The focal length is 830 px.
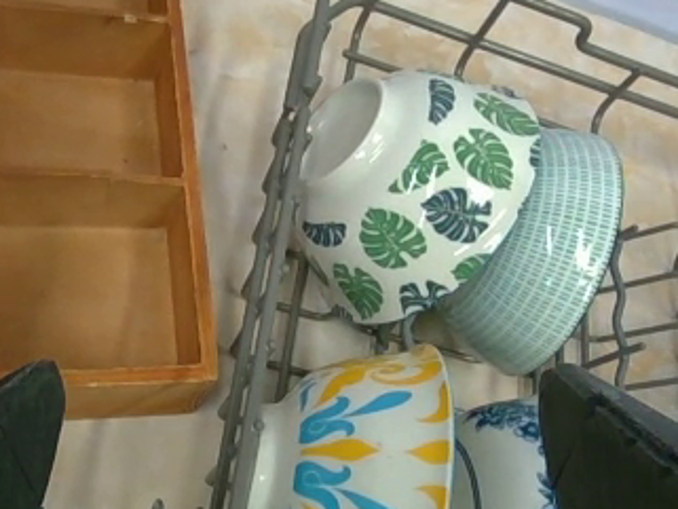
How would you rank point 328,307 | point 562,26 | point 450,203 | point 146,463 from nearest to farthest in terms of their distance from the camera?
point 450,203, point 146,463, point 328,307, point 562,26

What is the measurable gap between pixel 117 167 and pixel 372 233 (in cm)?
13.7

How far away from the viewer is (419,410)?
0.251 metres

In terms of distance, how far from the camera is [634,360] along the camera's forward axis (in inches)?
17.49

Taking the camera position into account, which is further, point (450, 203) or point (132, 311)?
point (132, 311)

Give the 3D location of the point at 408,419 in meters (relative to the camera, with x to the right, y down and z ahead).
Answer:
(0.021, 0.050, 0.249)

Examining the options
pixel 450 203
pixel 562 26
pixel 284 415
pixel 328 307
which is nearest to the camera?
pixel 284 415

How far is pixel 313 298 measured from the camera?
39.2cm

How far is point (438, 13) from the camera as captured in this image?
1.674ft

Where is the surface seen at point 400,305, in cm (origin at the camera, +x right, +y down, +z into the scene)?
(2.4, 2.0, 32.8)

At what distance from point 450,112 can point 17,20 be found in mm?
194

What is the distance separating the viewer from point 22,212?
343 mm

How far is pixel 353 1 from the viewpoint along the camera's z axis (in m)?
0.420

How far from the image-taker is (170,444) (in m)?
0.339

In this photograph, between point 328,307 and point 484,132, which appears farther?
point 328,307

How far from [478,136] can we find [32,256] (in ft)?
0.630

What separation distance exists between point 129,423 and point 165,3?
19.1 centimetres

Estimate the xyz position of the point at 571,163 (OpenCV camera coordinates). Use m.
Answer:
(0.091, -0.036, 0.331)

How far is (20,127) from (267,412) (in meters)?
0.195

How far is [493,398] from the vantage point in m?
0.406

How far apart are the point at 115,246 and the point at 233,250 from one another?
56mm

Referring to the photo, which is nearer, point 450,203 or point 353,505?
point 353,505

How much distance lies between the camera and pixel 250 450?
0.258 meters
